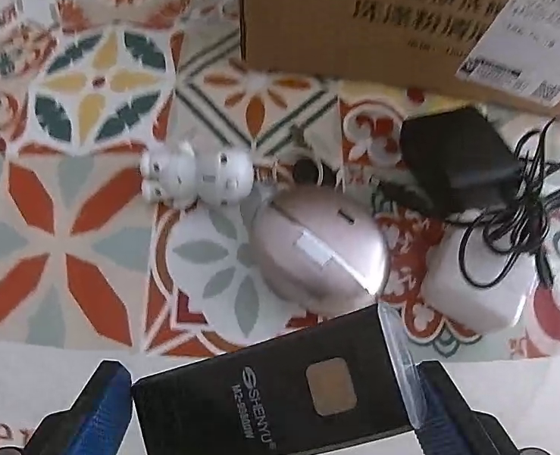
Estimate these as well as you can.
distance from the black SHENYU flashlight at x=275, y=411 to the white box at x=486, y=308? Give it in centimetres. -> 12.2 centimetres
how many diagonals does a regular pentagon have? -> Five diagonals
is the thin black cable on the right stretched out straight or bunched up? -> The cable is bunched up in loose loops.
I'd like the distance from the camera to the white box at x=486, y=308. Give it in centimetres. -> 17.9 centimetres
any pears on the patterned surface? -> No, no pears there.
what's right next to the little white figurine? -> A shiny pinkish rounded object is right next to the figurine.
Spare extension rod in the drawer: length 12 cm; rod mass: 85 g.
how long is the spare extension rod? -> The spare extension rod is 12 cm long.
